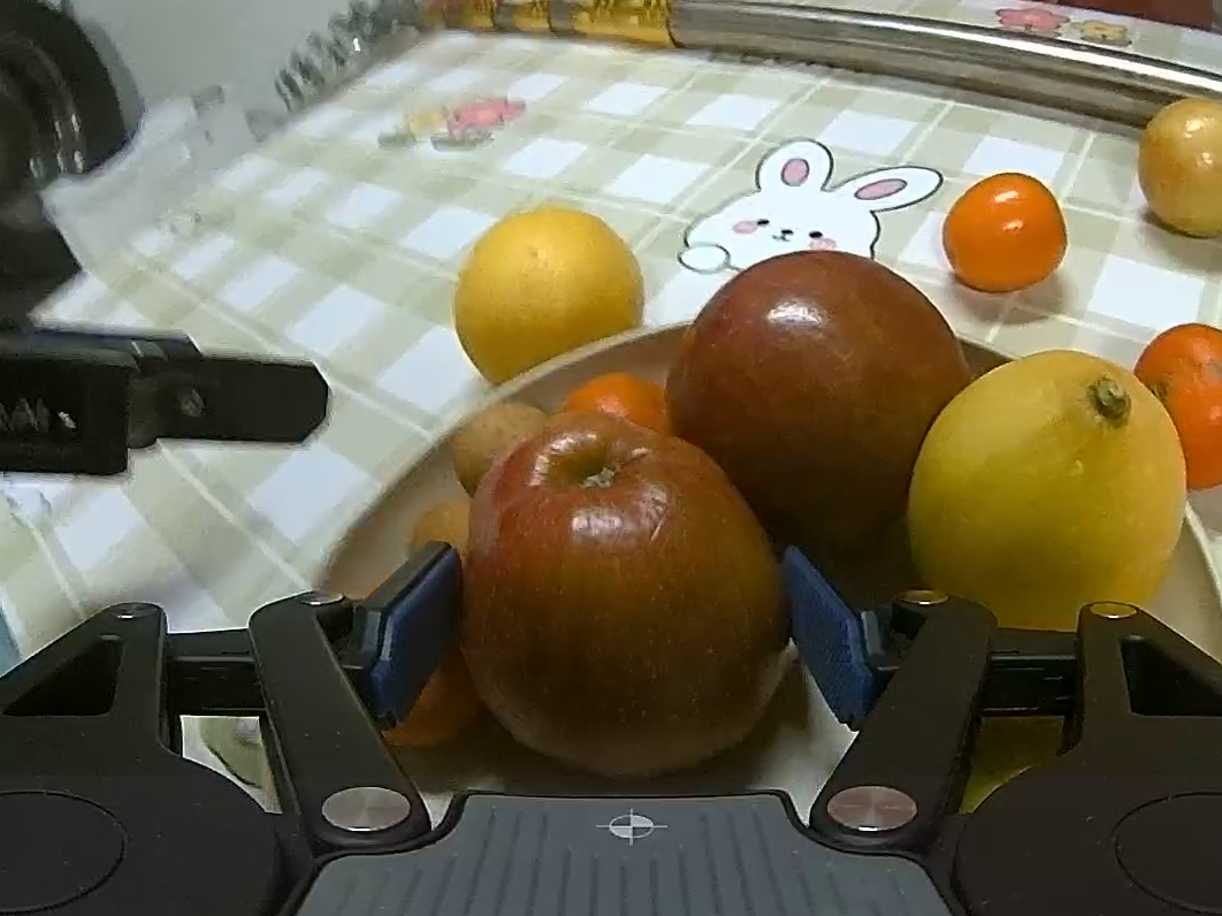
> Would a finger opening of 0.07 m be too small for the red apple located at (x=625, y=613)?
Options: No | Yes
No
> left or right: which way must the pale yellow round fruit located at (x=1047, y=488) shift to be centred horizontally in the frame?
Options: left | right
left
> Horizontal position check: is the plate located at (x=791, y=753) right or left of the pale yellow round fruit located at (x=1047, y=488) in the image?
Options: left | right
left
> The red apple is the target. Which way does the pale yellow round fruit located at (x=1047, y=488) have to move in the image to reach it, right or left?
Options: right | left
left
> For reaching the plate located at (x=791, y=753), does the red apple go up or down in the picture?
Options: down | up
down
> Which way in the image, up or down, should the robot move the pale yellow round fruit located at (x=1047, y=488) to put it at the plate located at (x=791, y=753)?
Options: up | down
down
